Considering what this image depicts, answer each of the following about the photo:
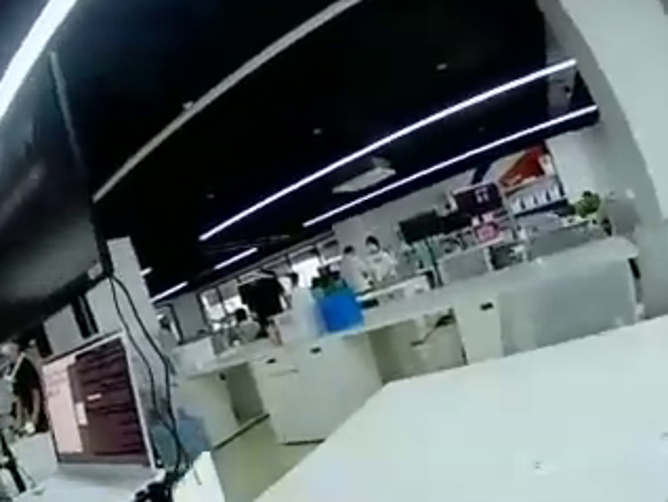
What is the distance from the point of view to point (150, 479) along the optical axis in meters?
0.545

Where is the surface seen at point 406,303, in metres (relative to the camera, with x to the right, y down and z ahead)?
(0.552, 0.376, 3.310)

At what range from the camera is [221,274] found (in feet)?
17.846

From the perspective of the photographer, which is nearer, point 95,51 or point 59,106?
point 59,106

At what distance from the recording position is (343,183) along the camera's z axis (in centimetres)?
559.6

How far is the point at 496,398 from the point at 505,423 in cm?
14.0

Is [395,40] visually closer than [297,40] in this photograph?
No

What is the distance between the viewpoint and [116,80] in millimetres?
2480

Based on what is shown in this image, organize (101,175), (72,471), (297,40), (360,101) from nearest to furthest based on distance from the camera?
(72,471) → (297,40) → (101,175) → (360,101)

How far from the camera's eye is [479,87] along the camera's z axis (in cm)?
440.5

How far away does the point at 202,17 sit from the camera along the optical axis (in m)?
2.300

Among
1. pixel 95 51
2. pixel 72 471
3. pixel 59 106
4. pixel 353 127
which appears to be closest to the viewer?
pixel 59 106

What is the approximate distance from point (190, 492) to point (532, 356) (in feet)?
3.427

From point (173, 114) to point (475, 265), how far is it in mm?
2722

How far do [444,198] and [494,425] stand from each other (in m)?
5.214

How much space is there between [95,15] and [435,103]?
360.6 cm

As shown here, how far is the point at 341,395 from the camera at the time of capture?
2803 millimetres

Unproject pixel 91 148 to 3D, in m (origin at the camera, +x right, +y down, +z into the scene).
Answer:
(-1.814, -0.895, 3.036)

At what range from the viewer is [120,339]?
1.983 feet

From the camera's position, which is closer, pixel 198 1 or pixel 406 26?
pixel 198 1

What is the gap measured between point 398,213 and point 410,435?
5.076 m

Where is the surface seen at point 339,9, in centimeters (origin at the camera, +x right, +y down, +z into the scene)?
(12.9, -156.6, 256.1)

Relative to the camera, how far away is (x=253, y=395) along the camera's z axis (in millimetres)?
3921
